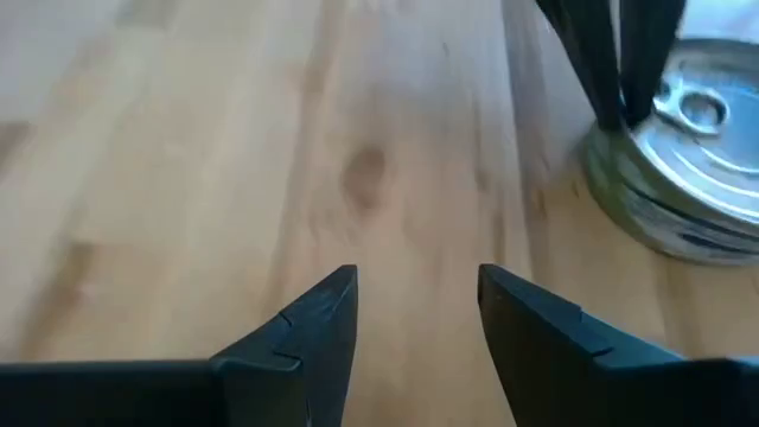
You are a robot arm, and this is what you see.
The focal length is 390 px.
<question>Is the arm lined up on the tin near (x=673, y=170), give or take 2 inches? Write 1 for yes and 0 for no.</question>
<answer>0</answer>
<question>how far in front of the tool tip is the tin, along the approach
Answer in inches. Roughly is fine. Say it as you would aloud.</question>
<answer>one inch</answer>
